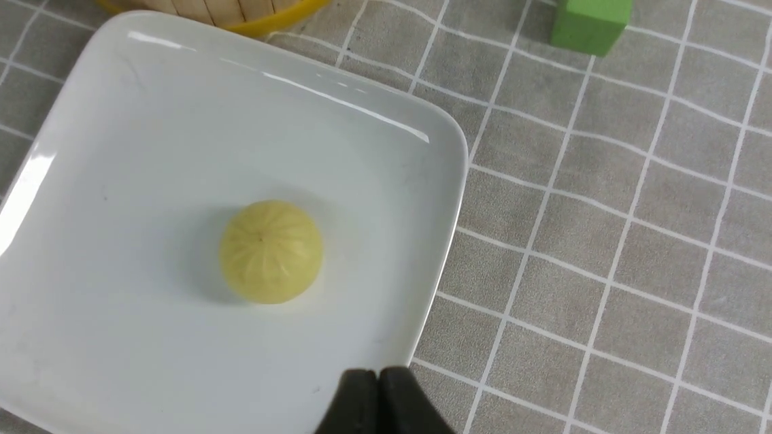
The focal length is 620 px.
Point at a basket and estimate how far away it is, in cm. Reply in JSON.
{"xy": [250, 20], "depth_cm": 38.1}
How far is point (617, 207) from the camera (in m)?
0.360
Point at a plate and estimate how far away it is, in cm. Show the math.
Pixel: (102, 337)
Edges: (17, 175), (415, 342)
Apparent size = √((415 − 17)² + (342 − 175)²) = 432 px
Real size ≈ 24.7 cm
Distance from the camera = focal length × real size ÷ apparent size = 620 × 24.7 ÷ 432 = 35.4 cm
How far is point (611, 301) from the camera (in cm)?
34.8
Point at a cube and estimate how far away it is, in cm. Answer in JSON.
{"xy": [592, 20], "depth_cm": 35.6}
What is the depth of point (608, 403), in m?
0.333
